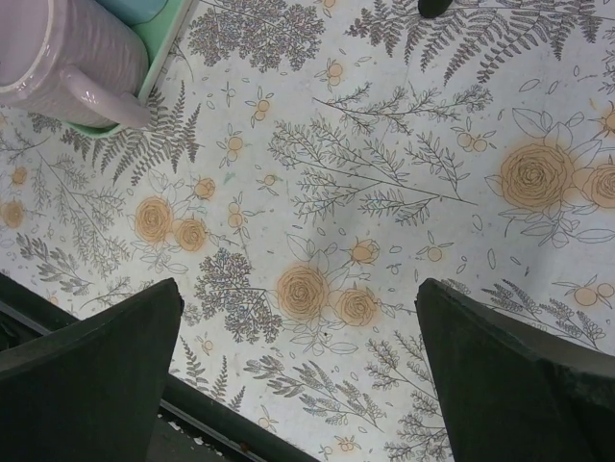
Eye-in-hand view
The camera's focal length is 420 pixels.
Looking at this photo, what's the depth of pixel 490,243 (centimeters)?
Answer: 26.6 centimeters
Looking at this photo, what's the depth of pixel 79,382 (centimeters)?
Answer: 8.1 centimeters
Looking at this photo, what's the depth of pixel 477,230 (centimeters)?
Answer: 26.9 centimeters
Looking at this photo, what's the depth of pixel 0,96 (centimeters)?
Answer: 28.9 centimeters
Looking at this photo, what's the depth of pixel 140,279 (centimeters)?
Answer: 35.5 centimeters
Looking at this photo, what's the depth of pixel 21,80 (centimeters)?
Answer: 27.7 centimeters
